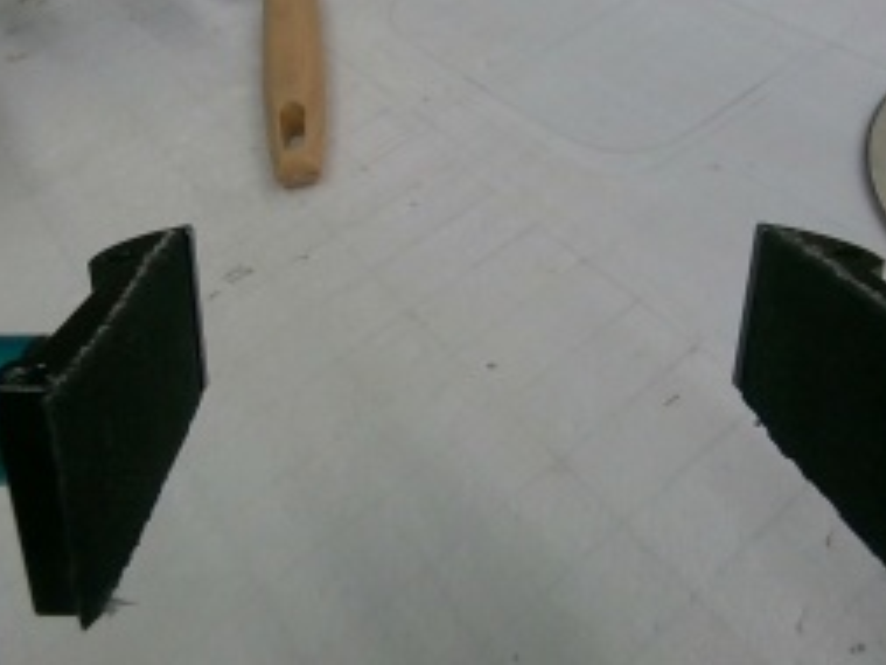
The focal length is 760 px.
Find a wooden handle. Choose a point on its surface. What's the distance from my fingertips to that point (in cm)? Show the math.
Where the fingertips would meet: pixel (453, 288), depth ~ 11.2 cm
Wooden handle: pixel (292, 1), depth ~ 30.3 cm
Forward = object depth - fingertip depth = 30.3 - 11.2 = 19.1 cm
Right of the fingertips ~ -4.9 cm
Down from the fingertips ~ -10.3 cm
Straight-line distance = sqrt(forward**2 + right**2 + down**2) = sqrt(19.1**2 + (-4.9)**2 + (-10.3)**2) = 22.2 cm
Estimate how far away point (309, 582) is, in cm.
16.8
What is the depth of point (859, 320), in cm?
8.0
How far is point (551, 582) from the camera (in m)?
0.160
